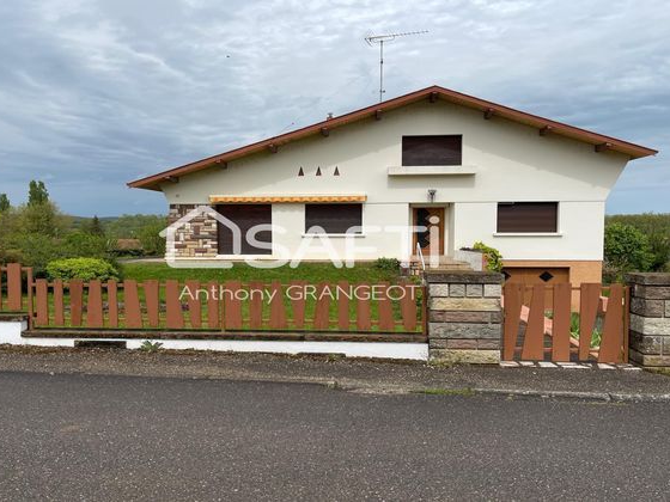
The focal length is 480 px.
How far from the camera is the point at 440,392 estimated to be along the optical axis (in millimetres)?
5016

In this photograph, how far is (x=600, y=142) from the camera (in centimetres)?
1492

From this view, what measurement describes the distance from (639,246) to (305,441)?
23643 mm

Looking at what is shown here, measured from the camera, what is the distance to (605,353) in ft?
19.9

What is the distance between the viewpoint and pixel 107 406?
4340 millimetres

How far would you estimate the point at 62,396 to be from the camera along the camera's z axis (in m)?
4.57

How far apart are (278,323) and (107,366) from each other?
6.99 feet

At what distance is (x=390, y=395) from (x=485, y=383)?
110 cm

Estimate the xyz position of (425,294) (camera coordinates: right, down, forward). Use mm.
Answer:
(1122, 549, 6093)

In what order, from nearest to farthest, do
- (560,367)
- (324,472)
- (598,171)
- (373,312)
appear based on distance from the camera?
(324,472), (560,367), (373,312), (598,171)

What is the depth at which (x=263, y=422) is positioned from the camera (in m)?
4.12

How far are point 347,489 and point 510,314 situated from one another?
3644mm

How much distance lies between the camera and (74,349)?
20.0 feet

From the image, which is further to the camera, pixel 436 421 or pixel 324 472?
pixel 436 421

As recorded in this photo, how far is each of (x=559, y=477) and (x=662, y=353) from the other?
131 inches

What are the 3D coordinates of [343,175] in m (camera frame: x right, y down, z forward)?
(0.27, -2.49, 15.66)

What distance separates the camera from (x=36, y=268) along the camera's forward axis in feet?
33.7

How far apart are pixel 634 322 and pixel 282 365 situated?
4.25 metres

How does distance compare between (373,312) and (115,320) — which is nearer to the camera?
(115,320)

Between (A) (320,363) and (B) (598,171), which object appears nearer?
(A) (320,363)

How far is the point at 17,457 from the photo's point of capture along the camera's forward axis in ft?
10.8

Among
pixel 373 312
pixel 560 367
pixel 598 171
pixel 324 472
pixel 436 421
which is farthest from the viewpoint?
pixel 598 171

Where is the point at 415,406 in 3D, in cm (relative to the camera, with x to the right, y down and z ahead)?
(76, 148, 460)
